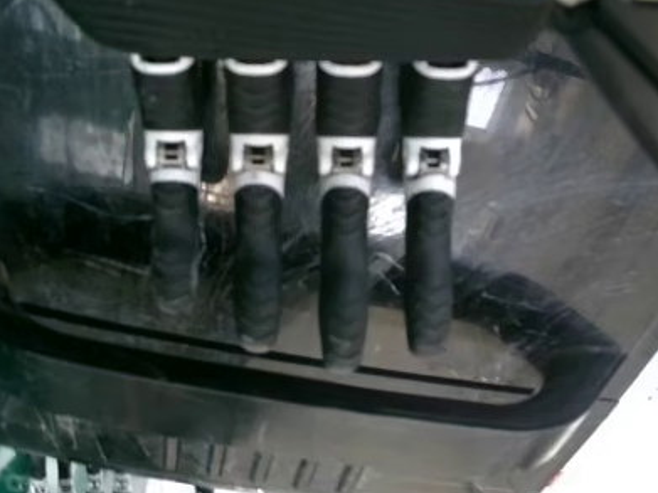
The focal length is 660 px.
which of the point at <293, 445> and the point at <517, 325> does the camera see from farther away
point at <517, 325>
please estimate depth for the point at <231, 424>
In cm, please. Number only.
17.3
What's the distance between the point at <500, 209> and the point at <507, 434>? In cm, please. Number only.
6.3
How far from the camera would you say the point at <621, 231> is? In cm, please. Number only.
18.3
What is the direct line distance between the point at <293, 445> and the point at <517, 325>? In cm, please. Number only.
8.0
